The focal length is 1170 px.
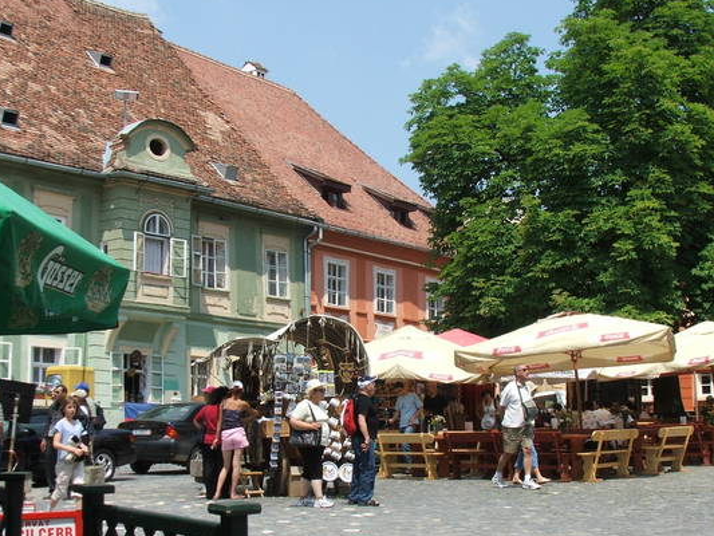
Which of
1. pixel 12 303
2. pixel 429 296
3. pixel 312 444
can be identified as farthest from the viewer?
pixel 429 296

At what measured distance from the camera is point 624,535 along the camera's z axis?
36.6 ft

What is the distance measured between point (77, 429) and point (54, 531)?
27.8 ft

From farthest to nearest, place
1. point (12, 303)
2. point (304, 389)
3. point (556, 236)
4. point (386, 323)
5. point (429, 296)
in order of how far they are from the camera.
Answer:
1. point (386, 323)
2. point (429, 296)
3. point (556, 236)
4. point (304, 389)
5. point (12, 303)

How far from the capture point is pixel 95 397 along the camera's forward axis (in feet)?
100

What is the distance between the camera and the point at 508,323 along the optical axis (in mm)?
30758

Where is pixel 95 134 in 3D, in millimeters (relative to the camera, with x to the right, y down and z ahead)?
(-7175, -3662, 32386)

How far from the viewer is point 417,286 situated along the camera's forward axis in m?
43.4

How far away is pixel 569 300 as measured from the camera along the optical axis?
2807 centimetres

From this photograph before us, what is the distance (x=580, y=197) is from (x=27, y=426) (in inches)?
572

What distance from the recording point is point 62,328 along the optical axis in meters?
6.32

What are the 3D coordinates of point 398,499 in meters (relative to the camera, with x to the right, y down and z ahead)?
(0.58, 3.23, 16.32)

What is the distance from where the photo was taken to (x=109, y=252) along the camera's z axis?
30.7m

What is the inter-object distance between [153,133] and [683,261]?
1453 cm

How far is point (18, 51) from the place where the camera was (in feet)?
108

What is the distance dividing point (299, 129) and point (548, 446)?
1085 inches

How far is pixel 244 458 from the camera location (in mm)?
17952

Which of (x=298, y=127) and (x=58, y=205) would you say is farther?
(x=298, y=127)

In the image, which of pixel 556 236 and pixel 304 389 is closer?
pixel 304 389

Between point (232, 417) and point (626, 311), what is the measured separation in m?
13.3

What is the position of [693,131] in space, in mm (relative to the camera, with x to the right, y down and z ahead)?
(8286, -3352, 28616)

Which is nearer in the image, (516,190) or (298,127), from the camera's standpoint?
(516,190)

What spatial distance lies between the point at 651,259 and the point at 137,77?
17328mm
